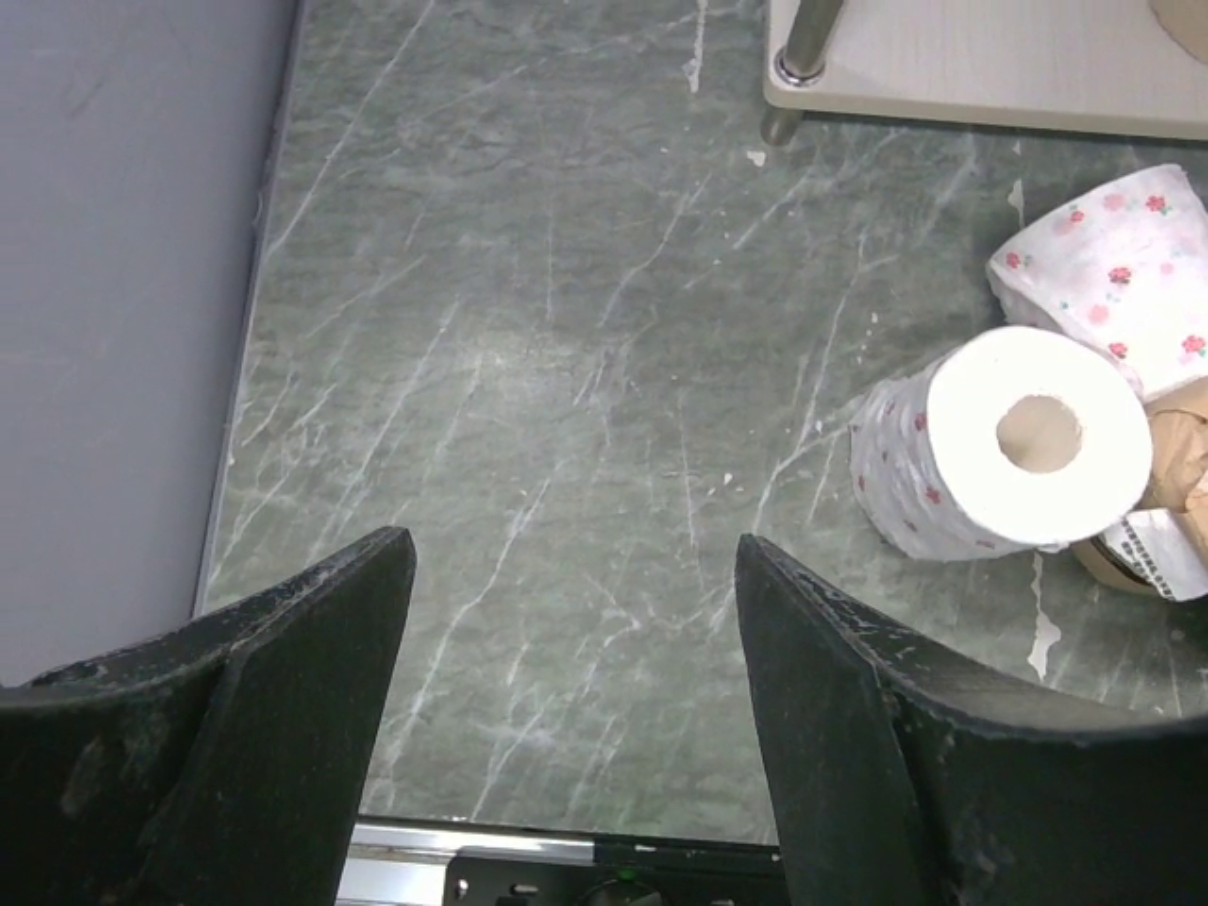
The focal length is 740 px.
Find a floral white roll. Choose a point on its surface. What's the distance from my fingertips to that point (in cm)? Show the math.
Where the fingertips would meet: pixel (607, 551), depth ~ 14.9 cm
Floral white roll: pixel (1108, 272), depth ~ 38.4 cm
Ahead = object depth - fingertip depth = 38.4 - 14.9 = 23.5 cm
Right of the fingertips ~ 26.5 cm
Down from the fingertips ~ -11.6 cm
Distance = sqrt(ahead**2 + right**2 + down**2) = sqrt(23.5**2 + 26.5**2 + (-11.6)**2) = 37.3 cm
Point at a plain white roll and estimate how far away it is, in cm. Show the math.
Position in the image: (1012, 448)
Edge pixels: (868, 516), (1131, 389)
Apparent size = sqrt((1131 - 868)**2 + (516 - 389)**2) = 292 px
True size ~ 14.7 cm
Distance from the camera = focal length * true size / apparent size = 740 * 14.7 / 292 = 37.3 cm
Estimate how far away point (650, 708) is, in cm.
43.3
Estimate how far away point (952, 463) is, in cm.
34.5
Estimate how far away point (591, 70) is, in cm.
51.3
